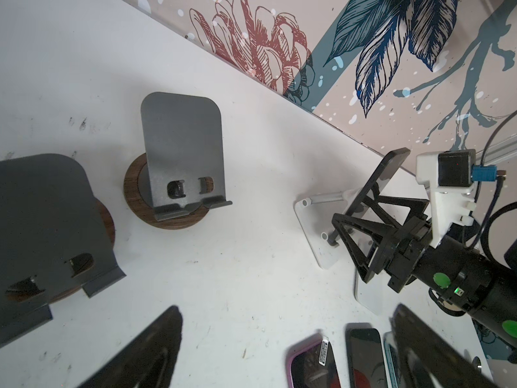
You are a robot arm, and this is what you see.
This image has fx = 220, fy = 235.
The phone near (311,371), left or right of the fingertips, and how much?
3.1cm to the right.
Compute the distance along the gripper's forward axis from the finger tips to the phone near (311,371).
7.8cm.
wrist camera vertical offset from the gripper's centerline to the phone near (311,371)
20.9cm down.
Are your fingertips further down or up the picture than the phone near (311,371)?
Up.
